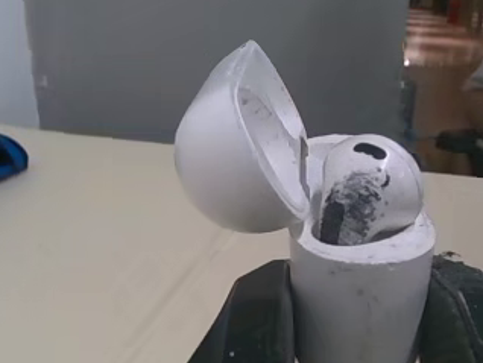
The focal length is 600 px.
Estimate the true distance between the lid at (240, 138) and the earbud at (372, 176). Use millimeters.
20 mm
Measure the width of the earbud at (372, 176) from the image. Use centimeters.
1.4 cm
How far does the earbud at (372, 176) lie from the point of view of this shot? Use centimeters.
8.3 cm
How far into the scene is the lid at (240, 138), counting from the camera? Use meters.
0.074 m
